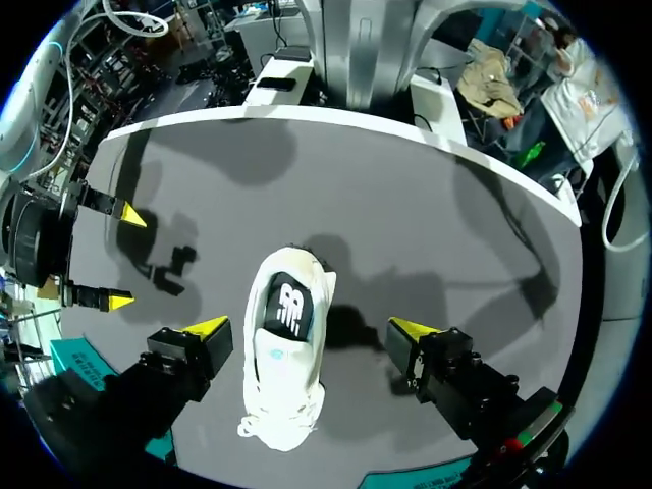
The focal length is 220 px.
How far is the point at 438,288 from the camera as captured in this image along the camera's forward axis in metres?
0.28

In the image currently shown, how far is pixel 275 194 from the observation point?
1.055 feet

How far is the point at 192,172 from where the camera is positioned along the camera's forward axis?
339 mm

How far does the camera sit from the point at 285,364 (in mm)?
182

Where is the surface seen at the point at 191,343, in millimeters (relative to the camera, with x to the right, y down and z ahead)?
(-45, 35, 60)

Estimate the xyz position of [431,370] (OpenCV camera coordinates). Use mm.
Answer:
(41, 46, 61)

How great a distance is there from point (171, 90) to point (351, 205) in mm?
2508

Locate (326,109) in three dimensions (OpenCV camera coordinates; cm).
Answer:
(1.5, -26.3, 36.4)

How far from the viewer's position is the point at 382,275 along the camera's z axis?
0.29 m

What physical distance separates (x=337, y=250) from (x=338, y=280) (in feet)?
0.14

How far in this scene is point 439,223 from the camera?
304 millimetres

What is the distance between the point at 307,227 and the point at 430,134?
1.008 feet

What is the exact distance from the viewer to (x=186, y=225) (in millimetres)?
318

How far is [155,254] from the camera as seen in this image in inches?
12.21

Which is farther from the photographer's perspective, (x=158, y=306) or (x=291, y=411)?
(x=158, y=306)

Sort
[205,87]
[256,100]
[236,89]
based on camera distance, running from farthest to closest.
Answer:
[205,87], [236,89], [256,100]

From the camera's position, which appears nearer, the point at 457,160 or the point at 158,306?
the point at 158,306

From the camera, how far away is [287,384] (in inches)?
7.19

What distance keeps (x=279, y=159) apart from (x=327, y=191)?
0.326 ft

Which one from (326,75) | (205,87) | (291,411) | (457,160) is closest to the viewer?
(291,411)

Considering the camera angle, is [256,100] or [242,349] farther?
[256,100]

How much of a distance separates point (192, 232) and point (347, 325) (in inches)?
11.20

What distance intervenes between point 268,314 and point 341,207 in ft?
0.59
